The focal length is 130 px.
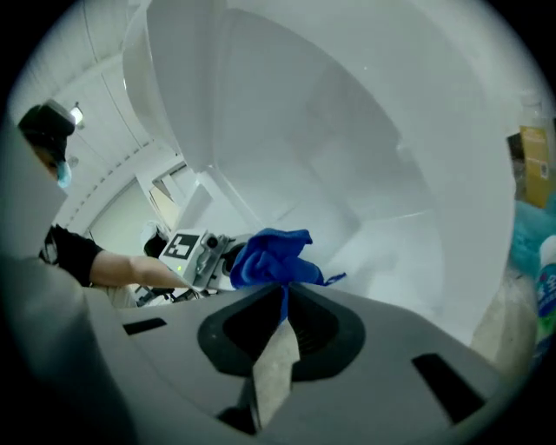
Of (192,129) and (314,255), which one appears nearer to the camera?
(192,129)

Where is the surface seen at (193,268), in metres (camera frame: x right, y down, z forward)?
(-0.129, 0.073, 0.169)

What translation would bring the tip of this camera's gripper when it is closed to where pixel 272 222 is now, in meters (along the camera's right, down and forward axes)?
(-0.007, -0.048, 0.143)

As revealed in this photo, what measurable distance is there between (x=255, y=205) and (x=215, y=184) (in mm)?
92

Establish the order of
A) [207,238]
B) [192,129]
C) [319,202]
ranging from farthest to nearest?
1. [319,202]
2. [207,238]
3. [192,129]

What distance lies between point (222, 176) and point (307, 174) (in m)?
0.170

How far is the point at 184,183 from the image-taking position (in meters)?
0.626

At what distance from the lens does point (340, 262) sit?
239 mm

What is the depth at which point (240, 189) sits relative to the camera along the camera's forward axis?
0.238 meters

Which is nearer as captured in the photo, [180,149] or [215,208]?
[180,149]

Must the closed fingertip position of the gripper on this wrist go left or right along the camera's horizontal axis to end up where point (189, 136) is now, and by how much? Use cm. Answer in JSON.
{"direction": "left", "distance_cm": 12.0}

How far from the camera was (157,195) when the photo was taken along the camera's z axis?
5.867 ft

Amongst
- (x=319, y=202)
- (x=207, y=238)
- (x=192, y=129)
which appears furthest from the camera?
(x=319, y=202)

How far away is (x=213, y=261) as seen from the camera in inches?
7.48

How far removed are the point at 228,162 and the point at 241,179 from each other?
4.2 cm

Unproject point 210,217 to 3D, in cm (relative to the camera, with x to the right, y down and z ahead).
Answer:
(-18.2, -0.7, 32.5)

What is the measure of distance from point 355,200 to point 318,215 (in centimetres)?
8.7

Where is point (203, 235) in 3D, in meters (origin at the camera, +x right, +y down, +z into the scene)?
(-0.124, 0.026, 0.197)

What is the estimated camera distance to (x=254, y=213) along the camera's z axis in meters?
0.244

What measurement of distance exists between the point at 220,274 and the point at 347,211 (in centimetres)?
27.8

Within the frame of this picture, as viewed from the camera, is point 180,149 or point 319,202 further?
point 319,202

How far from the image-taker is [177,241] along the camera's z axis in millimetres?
190

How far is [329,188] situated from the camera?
0.871ft

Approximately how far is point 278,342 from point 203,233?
298 millimetres

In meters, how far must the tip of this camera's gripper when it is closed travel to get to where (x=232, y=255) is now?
0.114

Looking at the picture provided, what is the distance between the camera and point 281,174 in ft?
0.837
